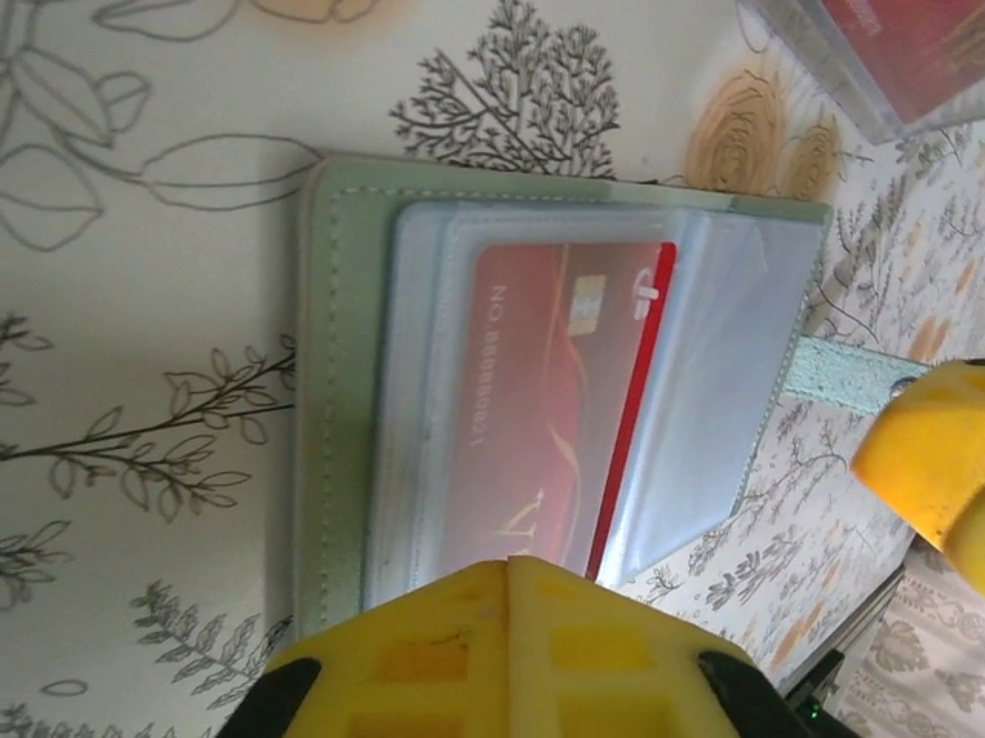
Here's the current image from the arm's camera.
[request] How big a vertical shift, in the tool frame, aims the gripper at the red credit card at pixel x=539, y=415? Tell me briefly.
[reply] Around 1.7 cm up, I think.
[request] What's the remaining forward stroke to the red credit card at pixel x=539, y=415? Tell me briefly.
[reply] 2.5 cm in the pointing direction.
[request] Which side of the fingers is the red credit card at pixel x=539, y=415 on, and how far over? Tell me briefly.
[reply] Something like 0.6 cm to the right.
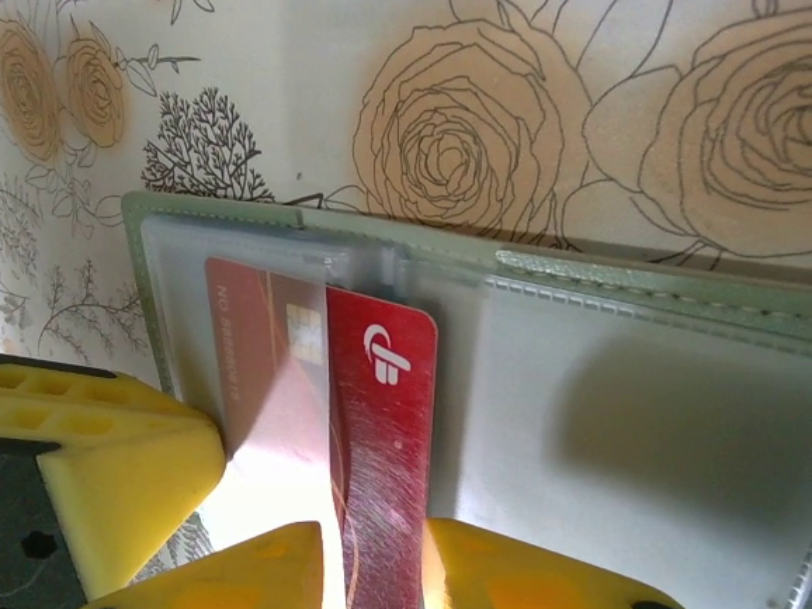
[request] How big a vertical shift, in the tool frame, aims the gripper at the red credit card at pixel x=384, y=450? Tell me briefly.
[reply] Around 1.1 cm up, I think.
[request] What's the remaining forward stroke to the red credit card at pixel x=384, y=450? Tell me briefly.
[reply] 1.2 cm in the pointing direction.
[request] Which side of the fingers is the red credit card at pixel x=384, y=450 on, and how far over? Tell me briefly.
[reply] Something like 0.2 cm to the right.
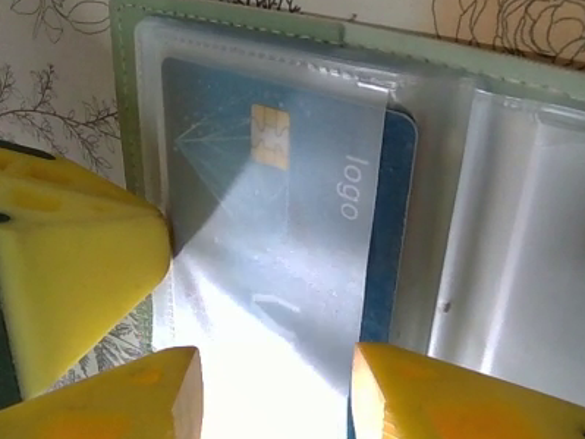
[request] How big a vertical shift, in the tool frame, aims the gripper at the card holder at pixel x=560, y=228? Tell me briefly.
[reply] Around 2.9 cm up, I think.
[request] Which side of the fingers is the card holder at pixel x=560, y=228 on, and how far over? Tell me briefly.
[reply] Something like 3.9 cm to the right.
